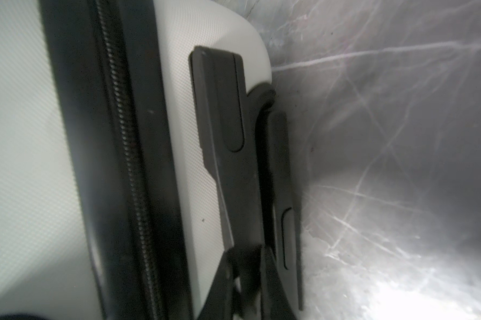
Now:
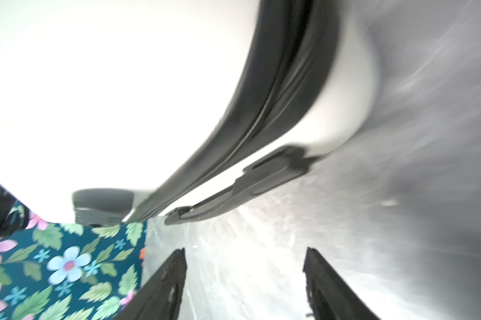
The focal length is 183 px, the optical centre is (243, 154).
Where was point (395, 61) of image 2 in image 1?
[321, 226]
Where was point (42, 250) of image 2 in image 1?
out of view
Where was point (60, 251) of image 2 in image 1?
out of view
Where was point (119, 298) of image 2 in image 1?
out of view
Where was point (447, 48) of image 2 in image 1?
[360, 232]
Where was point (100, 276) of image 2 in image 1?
out of view
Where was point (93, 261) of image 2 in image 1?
out of view
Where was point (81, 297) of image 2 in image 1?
out of view
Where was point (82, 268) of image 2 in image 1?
out of view
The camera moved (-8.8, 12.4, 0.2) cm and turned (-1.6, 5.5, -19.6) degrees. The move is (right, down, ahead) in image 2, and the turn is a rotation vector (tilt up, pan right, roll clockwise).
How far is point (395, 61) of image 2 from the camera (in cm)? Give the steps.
Same point in image 1: (321, 226)
Lens distortion: small, but non-square pixels can throw off triangulation
Estimated depth ~ 13.5 cm
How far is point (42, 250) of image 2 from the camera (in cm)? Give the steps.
Same point in image 1: out of view, so can't triangulate
Estimated depth ~ 51.0 cm
